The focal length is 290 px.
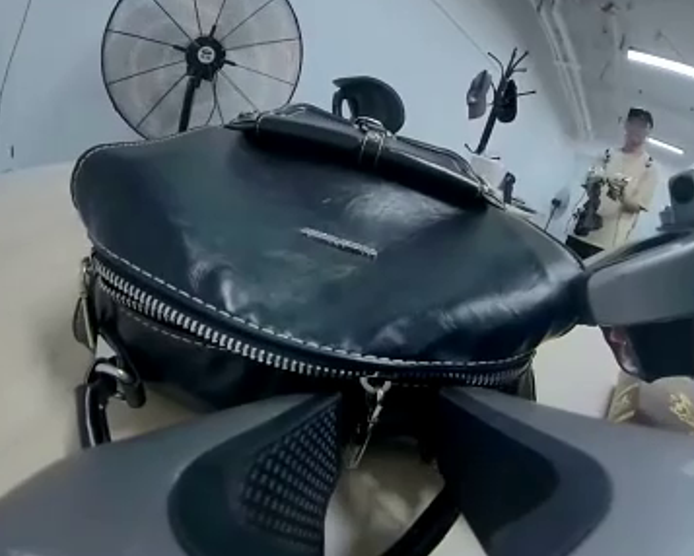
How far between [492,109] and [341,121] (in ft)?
5.643

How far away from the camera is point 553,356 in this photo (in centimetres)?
25.6

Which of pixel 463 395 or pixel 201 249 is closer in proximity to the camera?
pixel 463 395

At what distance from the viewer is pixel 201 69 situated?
3.030ft

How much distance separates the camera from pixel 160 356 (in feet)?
0.402

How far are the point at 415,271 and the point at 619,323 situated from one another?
0.102 metres

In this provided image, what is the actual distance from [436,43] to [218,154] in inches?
98.25

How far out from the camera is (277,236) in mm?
122

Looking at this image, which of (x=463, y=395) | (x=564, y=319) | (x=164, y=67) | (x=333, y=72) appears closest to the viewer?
(x=463, y=395)

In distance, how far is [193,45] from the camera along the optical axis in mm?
851

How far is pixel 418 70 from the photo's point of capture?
184.6 centimetres

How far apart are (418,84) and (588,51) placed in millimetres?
2636

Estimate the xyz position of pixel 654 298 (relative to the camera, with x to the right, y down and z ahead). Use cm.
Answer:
(12.3, 1.2, 8.2)

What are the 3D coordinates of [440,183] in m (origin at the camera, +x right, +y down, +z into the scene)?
(0.070, -0.071, 0.206)

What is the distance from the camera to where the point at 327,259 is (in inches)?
4.70

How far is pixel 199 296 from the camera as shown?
0.103 m

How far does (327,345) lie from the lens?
10.0 centimetres

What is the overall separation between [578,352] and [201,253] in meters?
0.373

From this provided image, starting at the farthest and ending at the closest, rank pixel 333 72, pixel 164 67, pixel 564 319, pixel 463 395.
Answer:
pixel 333 72
pixel 164 67
pixel 564 319
pixel 463 395

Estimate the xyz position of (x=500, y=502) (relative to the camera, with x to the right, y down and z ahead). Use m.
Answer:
(0.039, 0.062, 0.063)

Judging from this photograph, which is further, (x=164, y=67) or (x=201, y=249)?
(x=164, y=67)

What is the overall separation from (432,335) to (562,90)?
5.237 m
